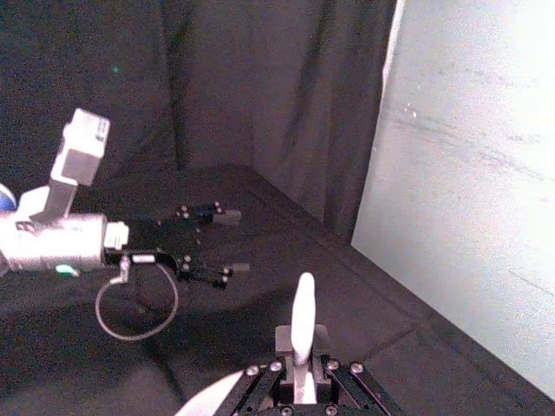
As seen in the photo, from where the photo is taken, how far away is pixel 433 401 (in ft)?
1.199

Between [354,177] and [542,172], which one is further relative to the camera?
[354,177]

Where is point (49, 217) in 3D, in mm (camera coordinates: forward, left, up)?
(302, 203, -8)

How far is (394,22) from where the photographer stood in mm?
762

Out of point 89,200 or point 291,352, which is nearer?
point 291,352

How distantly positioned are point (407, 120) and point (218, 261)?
0.564 m

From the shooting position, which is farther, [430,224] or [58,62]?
[430,224]

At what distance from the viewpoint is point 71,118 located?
26.46 inches

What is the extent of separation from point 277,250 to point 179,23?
0.482 m

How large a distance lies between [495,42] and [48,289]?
32.70 inches

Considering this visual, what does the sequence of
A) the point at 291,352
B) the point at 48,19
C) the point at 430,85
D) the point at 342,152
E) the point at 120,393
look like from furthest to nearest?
the point at 342,152
the point at 430,85
the point at 48,19
the point at 120,393
the point at 291,352

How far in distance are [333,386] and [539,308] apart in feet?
2.374

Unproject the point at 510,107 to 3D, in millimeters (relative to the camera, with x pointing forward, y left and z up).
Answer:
(621, -428, 187)

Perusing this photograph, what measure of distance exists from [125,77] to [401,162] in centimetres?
64.8

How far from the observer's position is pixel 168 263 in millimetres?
373

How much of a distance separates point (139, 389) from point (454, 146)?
716mm

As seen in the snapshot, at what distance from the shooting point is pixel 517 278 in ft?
2.204

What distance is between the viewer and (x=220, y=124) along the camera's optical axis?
818 mm

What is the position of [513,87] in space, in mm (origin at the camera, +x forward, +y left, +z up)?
(611, -428, 220)

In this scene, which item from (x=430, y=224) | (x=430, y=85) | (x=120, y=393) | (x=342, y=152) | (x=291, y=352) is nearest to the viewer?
(x=291, y=352)

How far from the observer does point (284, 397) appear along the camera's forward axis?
0.127 meters

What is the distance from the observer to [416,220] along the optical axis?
33.03 inches

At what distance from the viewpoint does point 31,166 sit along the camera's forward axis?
0.689 metres
